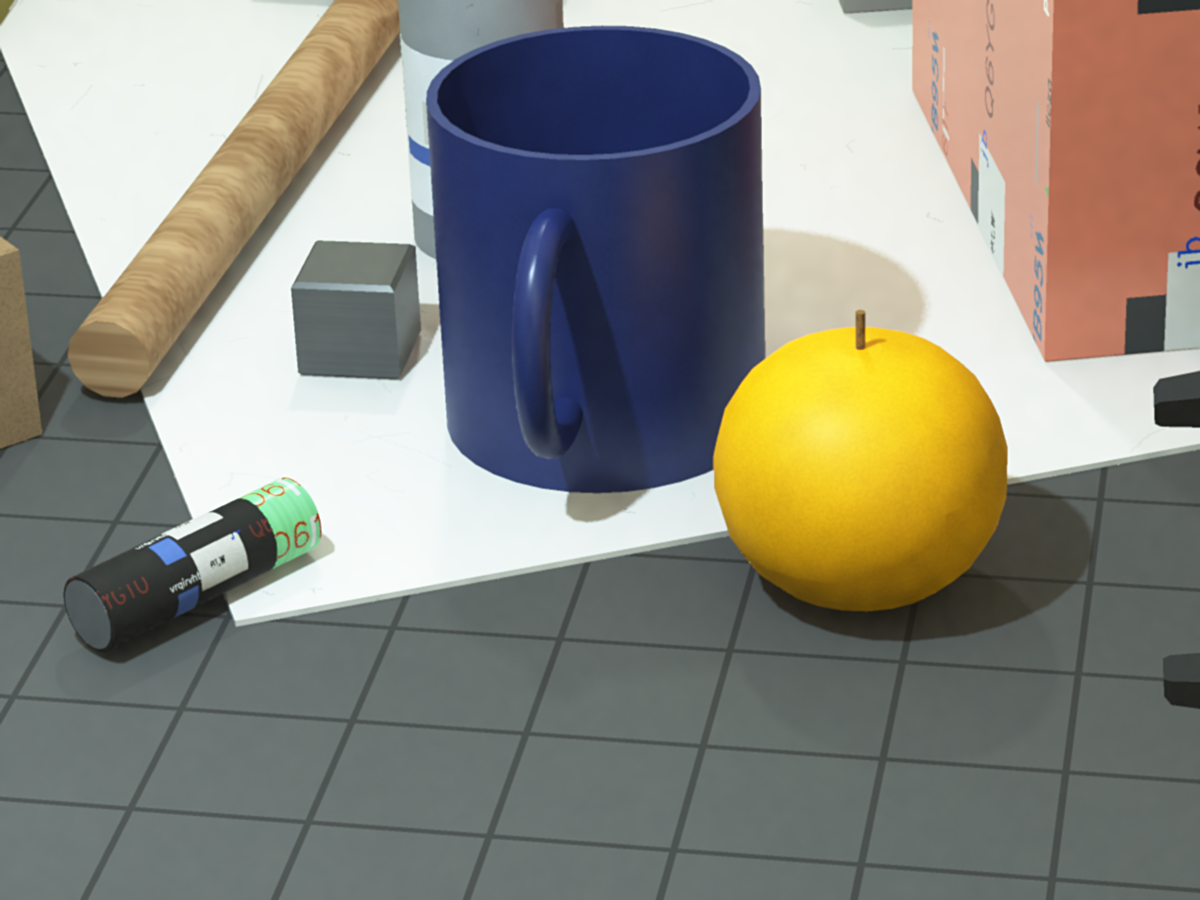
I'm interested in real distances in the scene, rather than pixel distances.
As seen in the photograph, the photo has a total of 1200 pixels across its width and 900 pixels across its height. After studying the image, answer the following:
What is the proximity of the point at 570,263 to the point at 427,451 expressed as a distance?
0.09 metres

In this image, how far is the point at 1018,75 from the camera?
106.0 cm

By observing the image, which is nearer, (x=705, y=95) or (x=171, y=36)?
(x=705, y=95)

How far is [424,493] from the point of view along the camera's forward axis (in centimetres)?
100.7

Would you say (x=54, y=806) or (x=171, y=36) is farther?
(x=171, y=36)

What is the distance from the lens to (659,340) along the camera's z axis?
98.4cm

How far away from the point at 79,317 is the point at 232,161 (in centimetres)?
7.2

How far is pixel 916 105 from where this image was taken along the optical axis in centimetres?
122.4

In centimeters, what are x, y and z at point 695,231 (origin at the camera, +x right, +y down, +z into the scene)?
(2.5, -5.8, 97.4)

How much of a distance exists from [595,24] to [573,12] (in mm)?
14

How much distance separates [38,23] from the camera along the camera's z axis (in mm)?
1315

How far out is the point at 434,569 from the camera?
3.185ft

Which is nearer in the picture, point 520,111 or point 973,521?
point 973,521

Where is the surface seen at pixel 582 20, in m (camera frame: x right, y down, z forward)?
(-0.006, -0.152, 1.299)

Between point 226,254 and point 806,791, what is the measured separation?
317 mm

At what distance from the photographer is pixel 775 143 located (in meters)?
1.20

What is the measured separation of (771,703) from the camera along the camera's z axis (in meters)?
0.91

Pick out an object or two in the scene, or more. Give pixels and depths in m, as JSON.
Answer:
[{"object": "cube", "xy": [356, 309], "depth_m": 1.055}]
